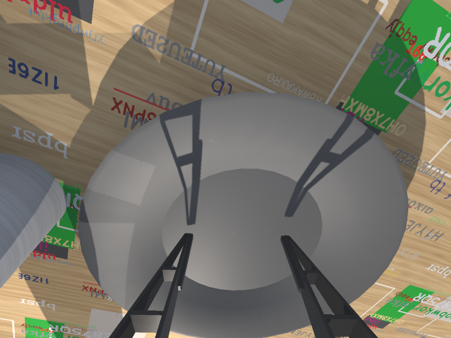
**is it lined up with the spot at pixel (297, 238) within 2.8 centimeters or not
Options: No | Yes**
No

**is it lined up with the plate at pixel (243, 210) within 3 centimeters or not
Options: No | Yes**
Yes

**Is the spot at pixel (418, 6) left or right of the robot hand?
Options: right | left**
right

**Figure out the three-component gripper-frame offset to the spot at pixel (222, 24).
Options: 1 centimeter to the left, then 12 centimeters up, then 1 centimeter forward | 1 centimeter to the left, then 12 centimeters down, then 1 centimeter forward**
1 centimeter to the left, then 12 centimeters up, then 1 centimeter forward

